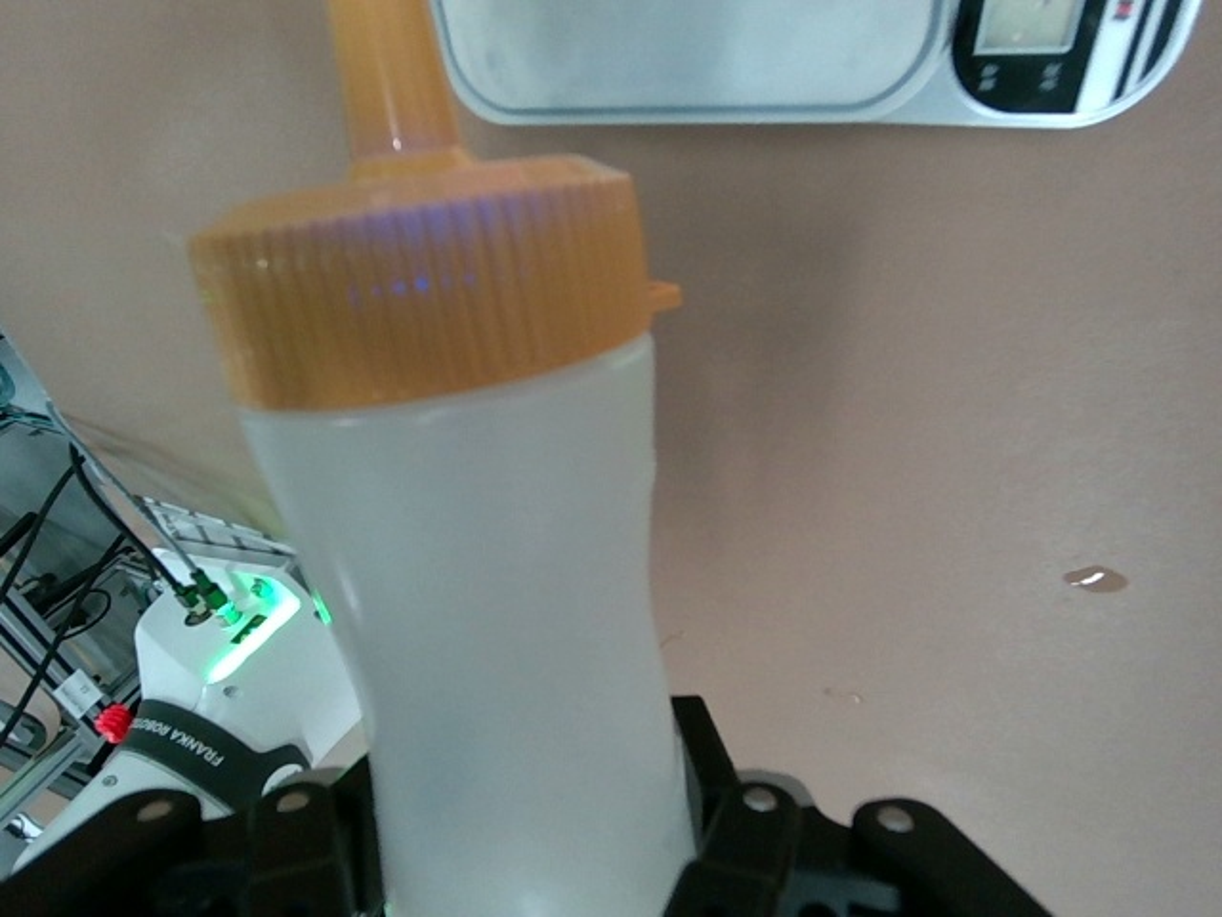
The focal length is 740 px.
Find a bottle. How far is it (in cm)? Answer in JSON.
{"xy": [430, 319], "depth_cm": 6.9}
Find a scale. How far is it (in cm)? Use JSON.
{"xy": [531, 62], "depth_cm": 22.0}
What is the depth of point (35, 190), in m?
0.406
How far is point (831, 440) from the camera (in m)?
0.306
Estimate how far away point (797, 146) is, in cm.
24.0
